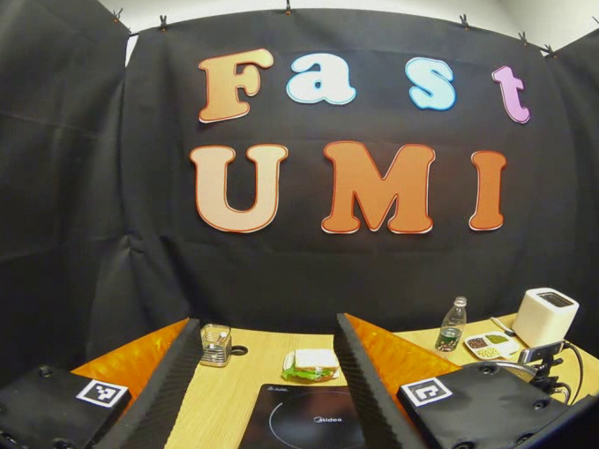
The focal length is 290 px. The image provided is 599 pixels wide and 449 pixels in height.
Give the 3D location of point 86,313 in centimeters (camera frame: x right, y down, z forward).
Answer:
(-58.1, 31.3, 59.6)

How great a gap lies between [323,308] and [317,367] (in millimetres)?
321

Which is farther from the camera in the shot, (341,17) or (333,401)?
(341,17)

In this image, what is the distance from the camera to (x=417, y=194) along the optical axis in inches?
32.52

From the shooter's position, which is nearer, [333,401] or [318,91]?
[333,401]

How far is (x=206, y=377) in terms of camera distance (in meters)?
0.547

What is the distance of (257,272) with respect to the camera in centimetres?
91.8

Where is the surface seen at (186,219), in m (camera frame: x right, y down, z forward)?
(-0.385, -0.015, 0.913)

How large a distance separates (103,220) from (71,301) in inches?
12.05

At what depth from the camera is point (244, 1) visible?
87.0cm

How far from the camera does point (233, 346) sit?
0.728m

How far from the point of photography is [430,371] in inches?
3.57

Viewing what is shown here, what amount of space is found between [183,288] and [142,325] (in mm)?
231

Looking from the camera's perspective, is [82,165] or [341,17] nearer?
[82,165]

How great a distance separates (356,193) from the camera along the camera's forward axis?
33.31 inches

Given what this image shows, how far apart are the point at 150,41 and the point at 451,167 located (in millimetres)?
1247

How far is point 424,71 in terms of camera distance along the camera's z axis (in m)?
0.786
